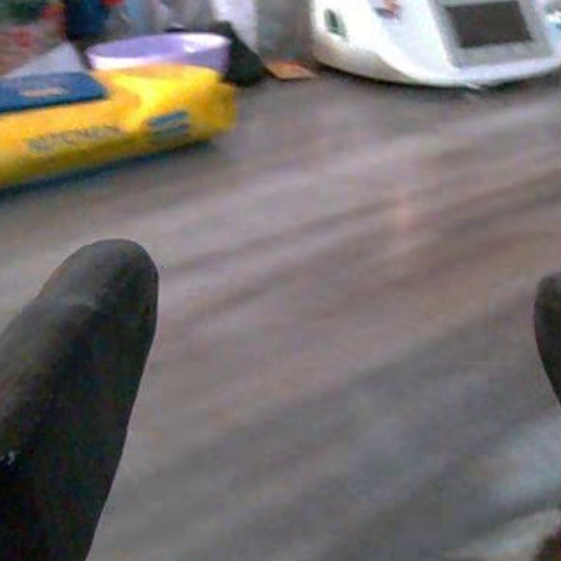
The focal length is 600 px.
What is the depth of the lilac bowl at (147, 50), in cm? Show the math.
True size ≈ 13.1 cm
Edge pixels: (89, 49), (228, 53)
Apparent size = sqrt((228 - 89)^2 + (53 - 49)^2) = 139 px
Distance = focal length * true size / apparent size = 600 * 13.1 / 139 = 56.5 cm
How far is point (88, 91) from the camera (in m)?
0.427
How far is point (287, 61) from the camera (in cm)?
68.6
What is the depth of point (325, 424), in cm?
20.6
